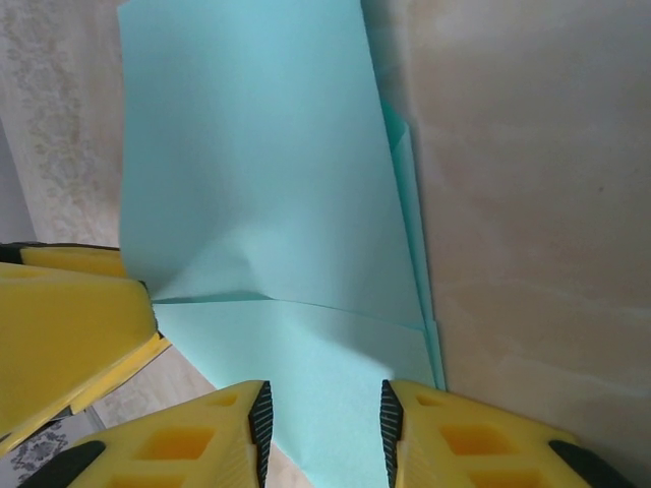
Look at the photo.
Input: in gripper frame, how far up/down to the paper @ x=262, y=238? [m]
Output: 0.024 m up.
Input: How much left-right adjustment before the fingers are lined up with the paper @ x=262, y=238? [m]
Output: 0.019 m to the left.
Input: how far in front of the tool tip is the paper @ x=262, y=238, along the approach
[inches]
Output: 1.5 in.
